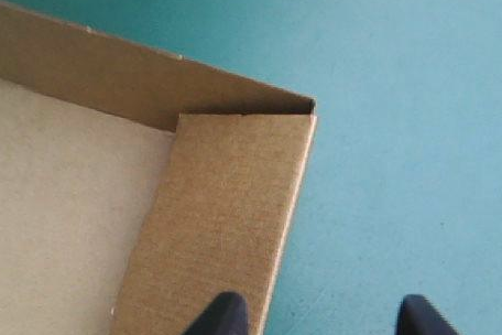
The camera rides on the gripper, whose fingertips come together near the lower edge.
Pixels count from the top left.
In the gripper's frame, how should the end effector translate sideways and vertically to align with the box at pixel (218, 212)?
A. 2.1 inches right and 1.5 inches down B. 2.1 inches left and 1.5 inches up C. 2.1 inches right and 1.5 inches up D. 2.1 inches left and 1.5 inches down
D.
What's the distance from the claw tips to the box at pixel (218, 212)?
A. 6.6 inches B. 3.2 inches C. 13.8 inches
A.
